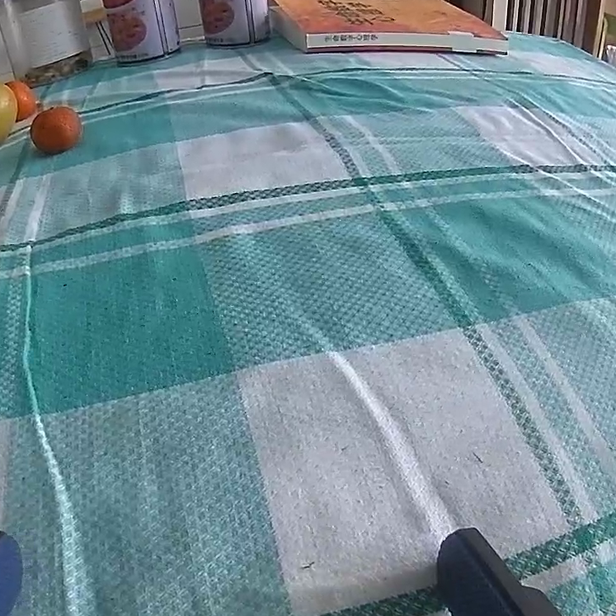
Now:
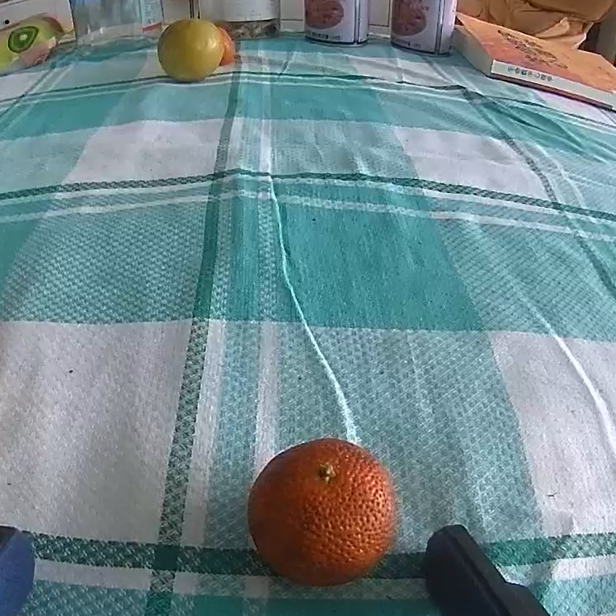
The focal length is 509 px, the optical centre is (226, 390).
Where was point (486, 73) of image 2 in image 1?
[302, 50]
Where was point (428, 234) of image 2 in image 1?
[187, 265]
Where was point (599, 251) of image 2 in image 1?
[410, 222]
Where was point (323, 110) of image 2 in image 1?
[107, 145]
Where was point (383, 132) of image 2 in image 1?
[164, 153]
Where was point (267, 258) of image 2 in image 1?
[10, 346]
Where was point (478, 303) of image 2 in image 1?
[233, 337]
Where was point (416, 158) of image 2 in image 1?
[189, 176]
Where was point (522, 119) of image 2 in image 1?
[334, 90]
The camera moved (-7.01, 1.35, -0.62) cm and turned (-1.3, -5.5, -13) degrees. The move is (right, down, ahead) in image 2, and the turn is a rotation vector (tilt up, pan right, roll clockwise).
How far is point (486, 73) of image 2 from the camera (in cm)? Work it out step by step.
Match in image 1: (302, 50)
Lens distortion: too large to triangulate
Estimated depth ≈ 34.7 cm
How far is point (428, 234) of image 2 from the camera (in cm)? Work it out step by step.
Match in image 1: (187, 265)
Lens distortion: too large to triangulate
Estimated depth ≈ 19.2 cm
